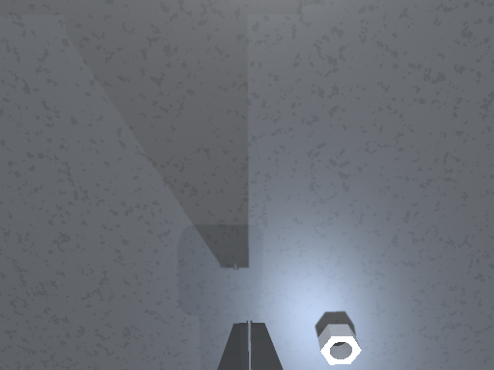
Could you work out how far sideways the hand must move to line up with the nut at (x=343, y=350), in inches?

2 right

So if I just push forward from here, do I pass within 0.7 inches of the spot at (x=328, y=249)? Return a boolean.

False

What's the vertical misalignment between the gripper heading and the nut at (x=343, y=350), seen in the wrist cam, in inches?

1 down

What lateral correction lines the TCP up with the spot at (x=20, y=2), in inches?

3 left

